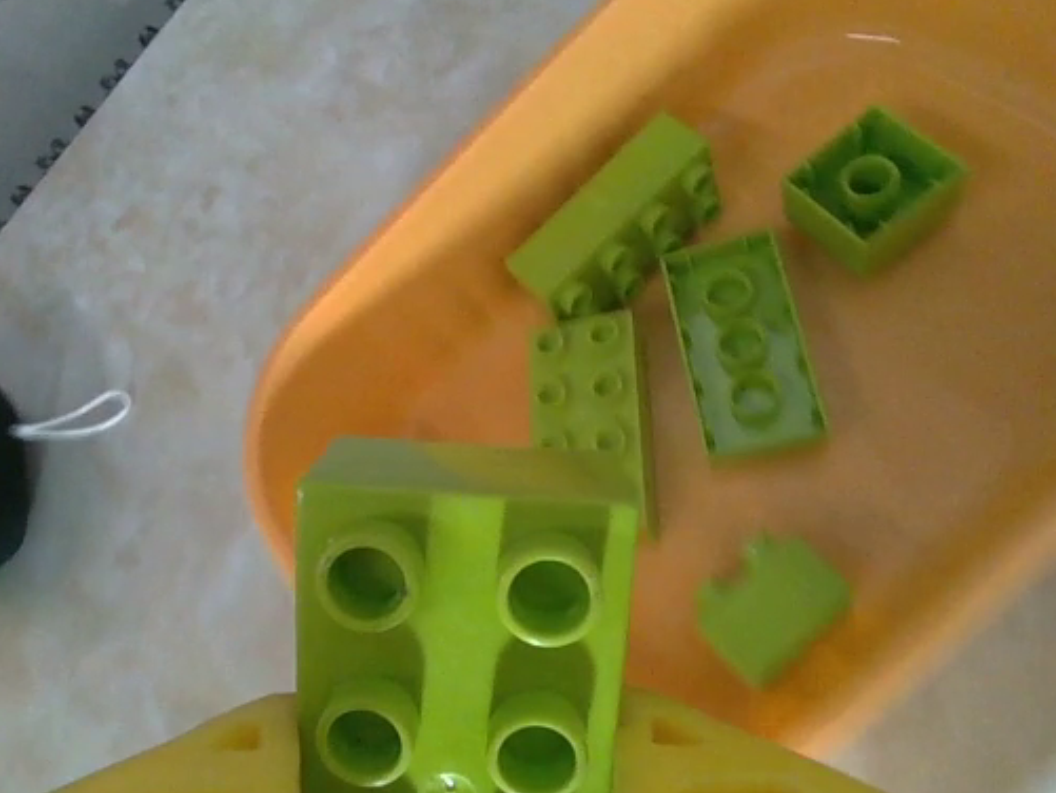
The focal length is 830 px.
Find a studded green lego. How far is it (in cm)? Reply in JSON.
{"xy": [635, 211], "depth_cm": 23.3}
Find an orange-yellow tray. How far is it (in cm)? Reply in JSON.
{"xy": [761, 26], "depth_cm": 24.8}
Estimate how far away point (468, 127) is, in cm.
31.2
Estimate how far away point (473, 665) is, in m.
0.075
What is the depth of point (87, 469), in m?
0.341
